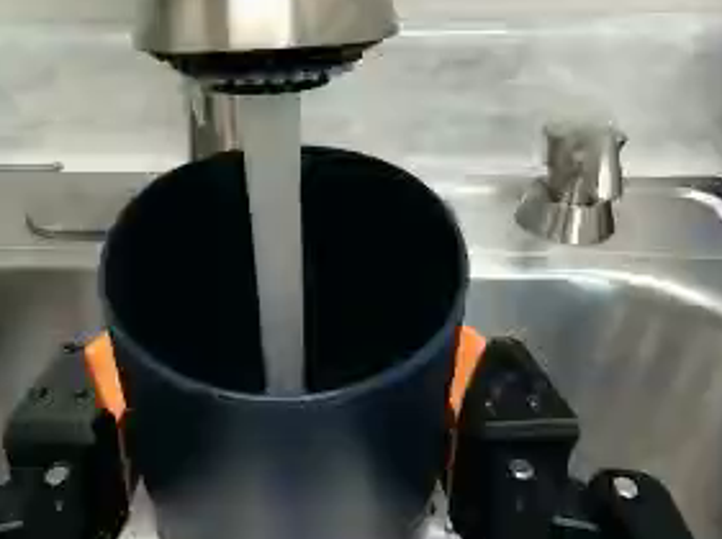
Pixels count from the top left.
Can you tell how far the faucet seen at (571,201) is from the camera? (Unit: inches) 13.4
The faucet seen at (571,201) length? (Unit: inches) 2.6
